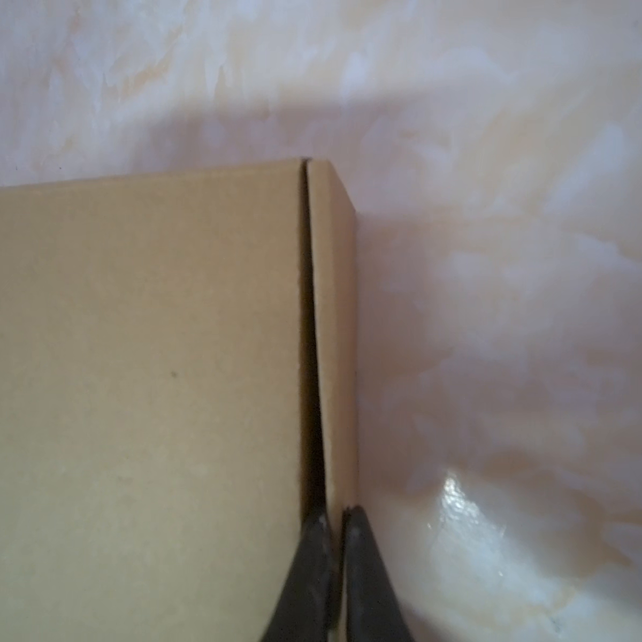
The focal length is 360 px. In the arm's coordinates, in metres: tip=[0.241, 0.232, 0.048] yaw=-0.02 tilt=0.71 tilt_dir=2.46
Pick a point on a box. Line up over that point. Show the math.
Box: at (91, 389)
Going straight down, the gripper lands at: (396, 468)
Offset right in the picture ≈ -0.060 m
Offset up in the picture ≈ 0.033 m
Picture right, in the arm's axes = (cos(yaw), sin(yaw)) = (cos(-0.02), sin(-0.02)) = (1.000, -0.020)
Picture up, in the arm's axes = (-sin(yaw), cos(yaw)) = (0.020, 1.000)
Move = offset right × picture right + offset up × picture up = -0.060 × (1.000, -0.020) + 0.033 × (0.020, 1.000) = (-0.059, 0.034) m
Goal = tip + move = (0.241, 0.232) + (-0.059, 0.034) = (0.182, 0.266) m
Distance to move = √((-0.059)² + 0.034²) = 0.068 m
Lined up before the move (within 0.02 m)? 0.068 ≥ 0.02, so no
